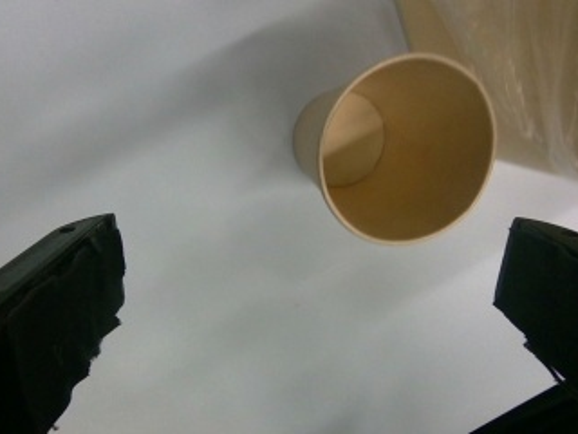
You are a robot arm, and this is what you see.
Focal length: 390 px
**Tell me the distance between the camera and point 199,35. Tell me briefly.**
About 0.191 meters from the camera.

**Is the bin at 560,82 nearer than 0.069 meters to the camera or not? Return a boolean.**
False

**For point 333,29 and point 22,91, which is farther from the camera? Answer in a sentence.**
Point 333,29, it's more distant.

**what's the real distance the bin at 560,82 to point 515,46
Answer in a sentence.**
It's about 0.021 meters.

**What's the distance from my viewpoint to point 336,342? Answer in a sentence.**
I'd estimate 0.258 meters.

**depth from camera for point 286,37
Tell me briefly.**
Approximately 0.201 meters.

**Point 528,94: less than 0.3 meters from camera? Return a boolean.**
True

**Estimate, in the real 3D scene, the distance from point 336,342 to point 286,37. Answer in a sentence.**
They're about 0.187 meters apart.

